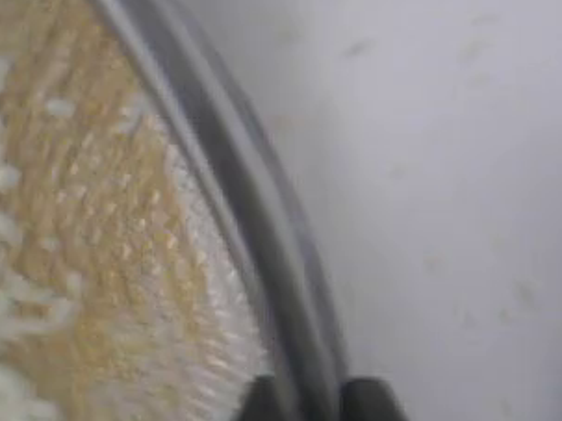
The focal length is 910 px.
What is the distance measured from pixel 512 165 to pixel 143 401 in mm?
89

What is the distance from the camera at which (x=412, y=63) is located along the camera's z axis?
183 millimetres

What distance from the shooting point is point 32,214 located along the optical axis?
13.2cm

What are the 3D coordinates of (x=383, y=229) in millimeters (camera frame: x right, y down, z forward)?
(21, 4, 188)

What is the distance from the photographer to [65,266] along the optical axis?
0.132 m

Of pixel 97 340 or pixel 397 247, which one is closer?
pixel 97 340

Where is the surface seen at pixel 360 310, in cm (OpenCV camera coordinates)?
(1.7, 2.1, 19.1)

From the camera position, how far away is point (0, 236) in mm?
132

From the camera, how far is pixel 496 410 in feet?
0.610

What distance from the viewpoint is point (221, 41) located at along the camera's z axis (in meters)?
0.192

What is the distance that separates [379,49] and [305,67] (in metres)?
0.016

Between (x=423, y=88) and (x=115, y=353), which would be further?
(x=423, y=88)

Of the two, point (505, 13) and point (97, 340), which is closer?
point (97, 340)

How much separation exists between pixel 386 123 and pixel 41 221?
80 millimetres

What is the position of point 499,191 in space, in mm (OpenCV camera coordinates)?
(44, -4, 181)

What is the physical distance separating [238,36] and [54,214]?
74 millimetres

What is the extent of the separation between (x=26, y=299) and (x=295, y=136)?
75 millimetres

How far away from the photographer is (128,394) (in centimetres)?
13.3

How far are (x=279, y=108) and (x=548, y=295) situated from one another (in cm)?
6.7

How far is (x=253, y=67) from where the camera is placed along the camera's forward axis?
19.1 cm

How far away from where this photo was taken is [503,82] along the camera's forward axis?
179mm
